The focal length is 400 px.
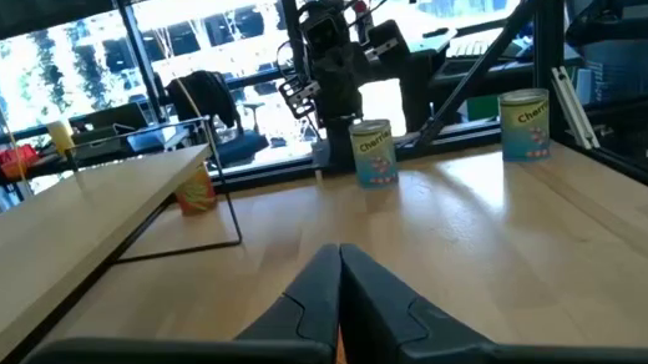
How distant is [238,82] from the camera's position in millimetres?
2962

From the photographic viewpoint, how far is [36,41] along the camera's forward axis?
276.8cm

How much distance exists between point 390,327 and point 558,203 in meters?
0.52

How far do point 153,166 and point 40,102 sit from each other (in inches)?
123.69

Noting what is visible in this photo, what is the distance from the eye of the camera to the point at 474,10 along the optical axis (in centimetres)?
304.2

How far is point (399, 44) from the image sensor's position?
574 millimetres

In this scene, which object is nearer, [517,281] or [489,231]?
[517,281]

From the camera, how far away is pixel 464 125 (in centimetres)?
86.1

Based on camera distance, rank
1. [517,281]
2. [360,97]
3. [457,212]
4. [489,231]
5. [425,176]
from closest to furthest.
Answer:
1. [517,281]
2. [489,231]
3. [457,212]
4. [425,176]
5. [360,97]

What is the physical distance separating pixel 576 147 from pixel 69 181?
74.0 cm

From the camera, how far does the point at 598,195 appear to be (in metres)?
0.51

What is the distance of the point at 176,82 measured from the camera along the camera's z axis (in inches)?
104.68

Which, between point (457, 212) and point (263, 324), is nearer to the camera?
point (263, 324)

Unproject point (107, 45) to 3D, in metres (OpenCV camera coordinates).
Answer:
(-1.566, -0.988, 2.827)

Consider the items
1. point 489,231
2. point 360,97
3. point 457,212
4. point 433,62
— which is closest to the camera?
point 489,231

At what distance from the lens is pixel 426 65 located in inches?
44.22

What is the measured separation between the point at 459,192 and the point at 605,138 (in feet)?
1.14

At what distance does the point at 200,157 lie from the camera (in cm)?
47.9

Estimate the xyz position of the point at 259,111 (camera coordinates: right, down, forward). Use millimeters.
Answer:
(-486, -527, 3016)

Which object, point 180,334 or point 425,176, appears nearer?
point 180,334

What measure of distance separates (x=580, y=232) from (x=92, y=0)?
10.695 feet

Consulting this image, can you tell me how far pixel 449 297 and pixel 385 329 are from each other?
1.130 feet

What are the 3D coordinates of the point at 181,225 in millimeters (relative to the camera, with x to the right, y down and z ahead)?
(-247, 74, 682)
